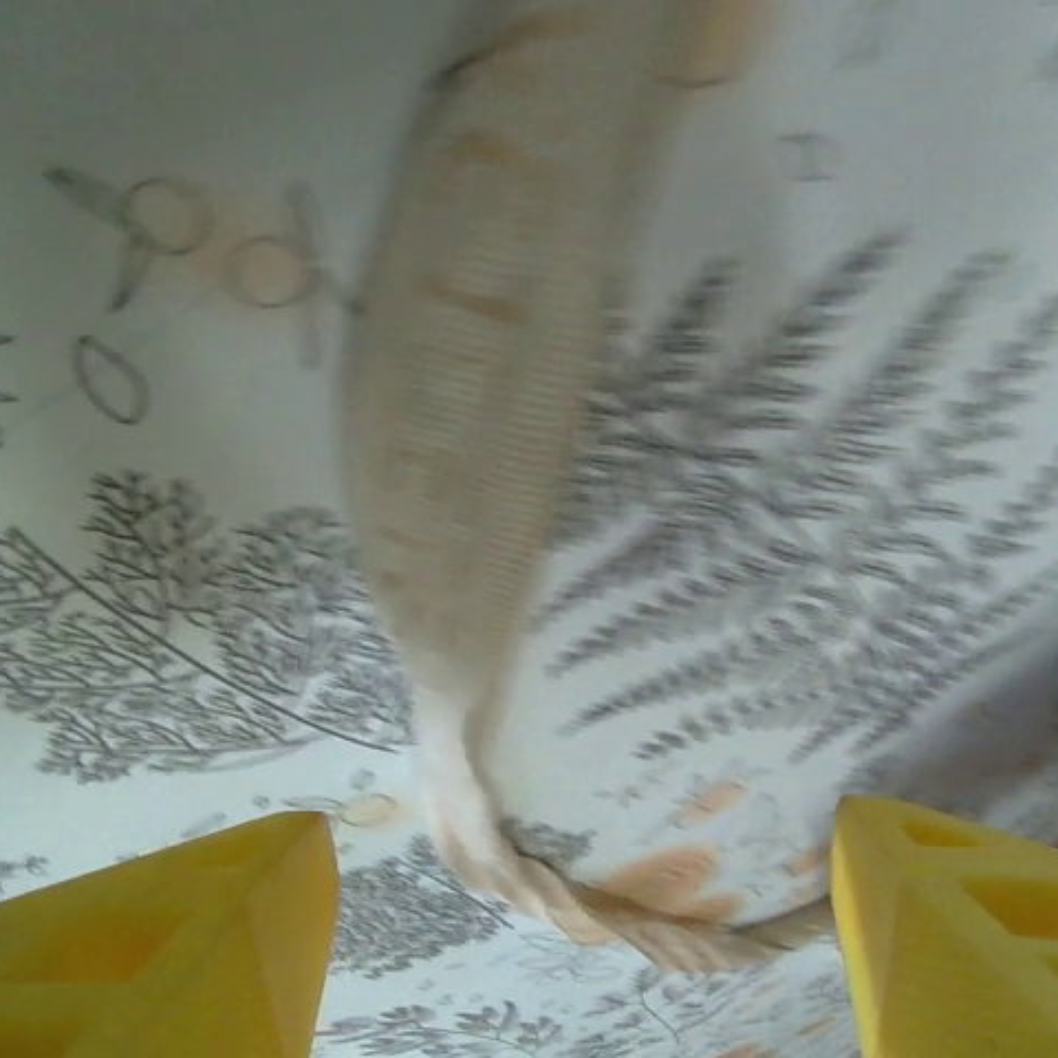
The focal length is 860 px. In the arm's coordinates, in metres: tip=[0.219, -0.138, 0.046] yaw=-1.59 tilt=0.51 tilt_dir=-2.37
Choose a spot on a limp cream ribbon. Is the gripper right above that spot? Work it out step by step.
Limp cream ribbon: at (501, 247)
Going straight down, the gripper lands at: (488, 636)
Offset right in the picture ≈ 0.007 m
Offset up in the picture ≈ 0.053 m
Picture right, in the arm's axes = (cos(yaw), sin(yaw)) = (cos(-1.59), sin(-1.59)) = (-0.019, -1.000)
Picture up, in the arm's axes = (-sin(yaw), cos(yaw)) = (1.000, -0.019)
Move = offset right · picture right + offset up · picture up = 0.007 · (-0.019, -1.000) + 0.053 · (1.000, -0.019) = (0.053, -0.008) m
New position = tip + move = (0.219, -0.138) + (0.053, -0.008) = (0.272, -0.146) m
Length of the move = √(0.053² + (-0.008)²) = 0.054 m
Lined up (within 0.02 m)? 0.054 ≥ 0.02, so no
